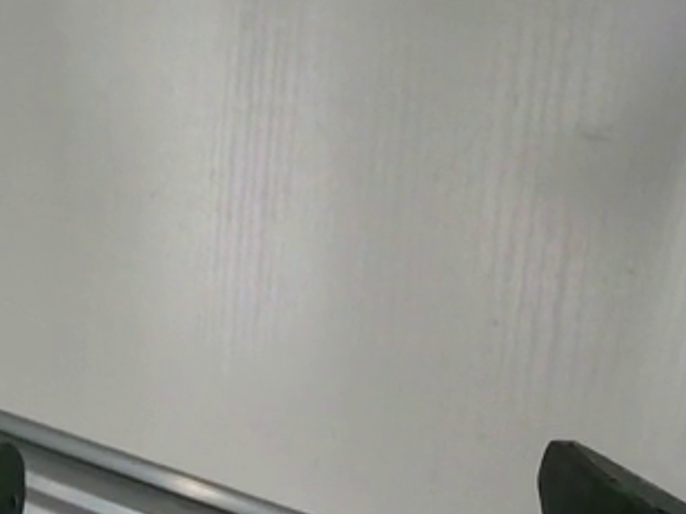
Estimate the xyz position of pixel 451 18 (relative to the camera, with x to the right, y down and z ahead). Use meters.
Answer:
(0.035, -0.077, 0.293)

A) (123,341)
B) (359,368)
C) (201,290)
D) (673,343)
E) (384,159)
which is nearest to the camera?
(673,343)

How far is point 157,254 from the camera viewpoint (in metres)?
0.364

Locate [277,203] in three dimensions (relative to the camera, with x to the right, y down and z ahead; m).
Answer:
(-0.025, -0.020, 0.336)

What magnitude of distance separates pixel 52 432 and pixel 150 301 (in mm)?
103

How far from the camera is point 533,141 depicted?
291mm

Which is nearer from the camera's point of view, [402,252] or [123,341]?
[402,252]

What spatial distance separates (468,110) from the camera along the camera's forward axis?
0.977ft

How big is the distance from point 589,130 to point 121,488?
27.0 centimetres

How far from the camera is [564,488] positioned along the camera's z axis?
136mm

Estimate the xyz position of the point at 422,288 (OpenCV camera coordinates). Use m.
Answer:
(0.028, 0.012, 0.319)

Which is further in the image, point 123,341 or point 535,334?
point 123,341

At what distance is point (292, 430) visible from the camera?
35.7 centimetres

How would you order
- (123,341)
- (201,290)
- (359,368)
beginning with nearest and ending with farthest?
(359,368) < (201,290) < (123,341)

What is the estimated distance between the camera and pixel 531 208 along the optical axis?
297 mm

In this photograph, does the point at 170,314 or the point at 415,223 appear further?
the point at 170,314

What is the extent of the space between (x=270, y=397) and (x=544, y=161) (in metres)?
0.146

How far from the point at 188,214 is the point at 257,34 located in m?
0.077

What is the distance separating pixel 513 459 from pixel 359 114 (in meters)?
0.137

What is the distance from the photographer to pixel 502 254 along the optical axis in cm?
30.4

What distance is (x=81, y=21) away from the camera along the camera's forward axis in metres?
0.353

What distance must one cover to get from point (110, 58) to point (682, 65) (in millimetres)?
212

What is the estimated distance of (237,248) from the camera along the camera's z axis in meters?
0.348
